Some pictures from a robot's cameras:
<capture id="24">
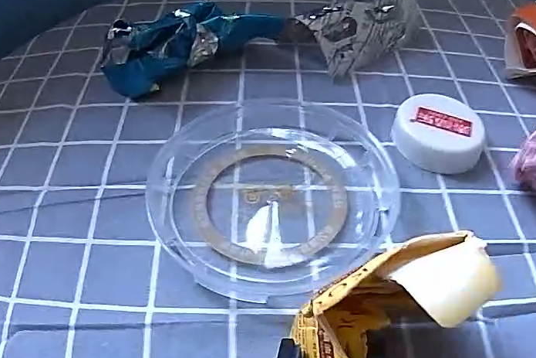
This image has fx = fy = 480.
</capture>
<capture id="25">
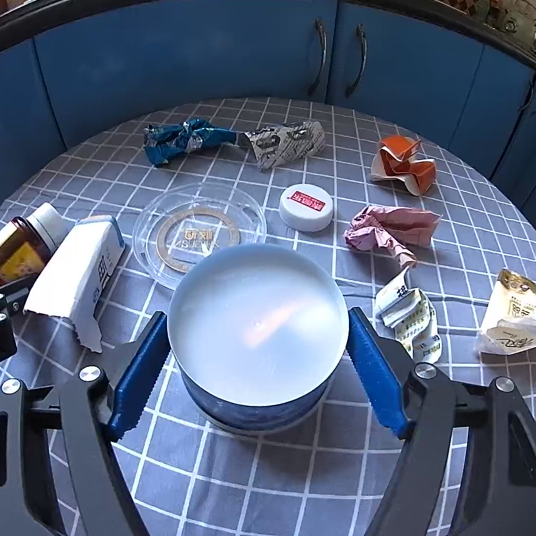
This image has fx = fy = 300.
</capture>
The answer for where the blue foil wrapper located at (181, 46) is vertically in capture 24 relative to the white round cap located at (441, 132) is up.
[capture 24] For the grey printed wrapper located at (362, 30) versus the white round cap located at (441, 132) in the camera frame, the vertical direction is up.
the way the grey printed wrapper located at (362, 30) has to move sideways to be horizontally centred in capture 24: left.
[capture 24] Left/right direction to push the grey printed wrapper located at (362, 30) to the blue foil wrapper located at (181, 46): left.
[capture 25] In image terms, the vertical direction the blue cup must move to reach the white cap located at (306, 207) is up.
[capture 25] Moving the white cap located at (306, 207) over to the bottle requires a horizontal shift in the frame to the left.
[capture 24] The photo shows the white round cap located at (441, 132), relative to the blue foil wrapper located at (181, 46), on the right.
